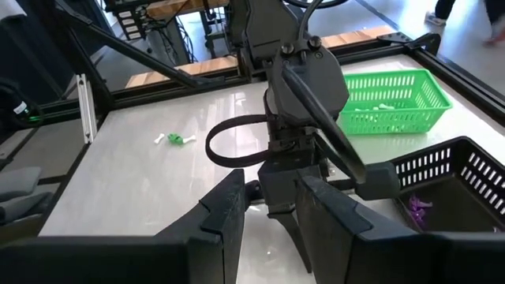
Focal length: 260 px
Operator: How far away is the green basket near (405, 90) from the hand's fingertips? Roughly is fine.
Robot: ~44 cm
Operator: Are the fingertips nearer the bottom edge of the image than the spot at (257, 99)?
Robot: yes
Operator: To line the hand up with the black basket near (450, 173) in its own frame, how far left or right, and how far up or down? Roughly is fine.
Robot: 24 cm to the right and 10 cm down
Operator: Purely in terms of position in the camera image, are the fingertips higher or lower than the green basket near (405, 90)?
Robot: lower
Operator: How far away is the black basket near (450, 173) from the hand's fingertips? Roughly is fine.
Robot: ~32 cm
